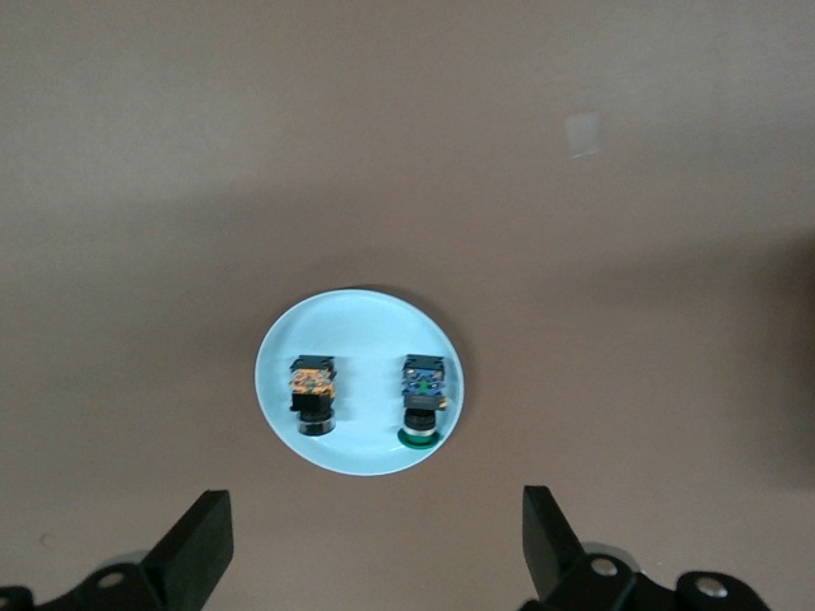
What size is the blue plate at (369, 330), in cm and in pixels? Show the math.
Real size ≈ 18.5 cm
Edges: (256, 382), (462, 382)
Size in pixels = 462 − 256 = 206 px
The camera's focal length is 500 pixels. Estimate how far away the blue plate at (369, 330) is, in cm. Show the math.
Distance from the camera = focal length × real size ÷ size in pixels = 500 × 18.5 ÷ 206 = 44.9 cm
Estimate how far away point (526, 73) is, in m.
0.358
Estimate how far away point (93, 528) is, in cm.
53.7
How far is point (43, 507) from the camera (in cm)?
53.1
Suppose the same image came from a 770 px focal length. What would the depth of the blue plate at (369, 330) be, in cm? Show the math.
Distance from the camera = focal length × real size ÷ size in pixels = 770 × 18.5 ÷ 206 = 69.2 cm
